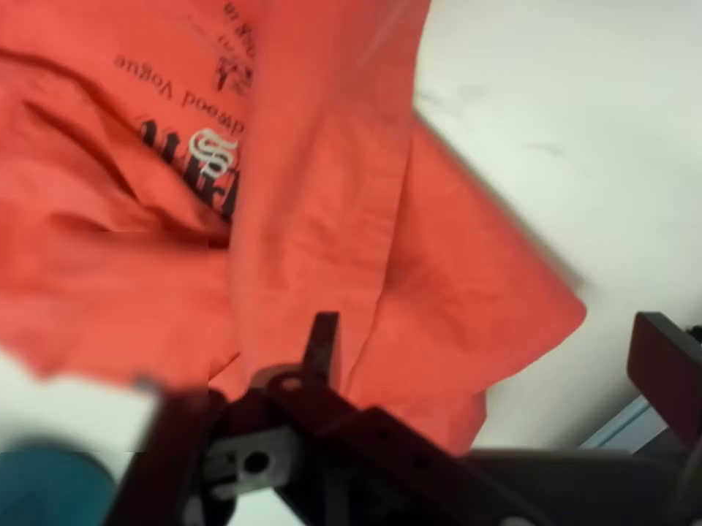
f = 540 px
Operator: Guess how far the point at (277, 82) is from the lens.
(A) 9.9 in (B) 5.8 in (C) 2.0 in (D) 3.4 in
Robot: A
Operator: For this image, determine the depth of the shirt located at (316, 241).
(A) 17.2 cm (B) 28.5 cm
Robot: B
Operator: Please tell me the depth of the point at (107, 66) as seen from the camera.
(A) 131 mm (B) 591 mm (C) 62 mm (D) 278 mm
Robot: D
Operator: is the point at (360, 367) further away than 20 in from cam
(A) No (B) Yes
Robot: A
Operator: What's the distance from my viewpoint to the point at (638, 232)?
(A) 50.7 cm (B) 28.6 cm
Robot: B
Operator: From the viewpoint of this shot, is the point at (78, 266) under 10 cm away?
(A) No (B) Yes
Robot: A
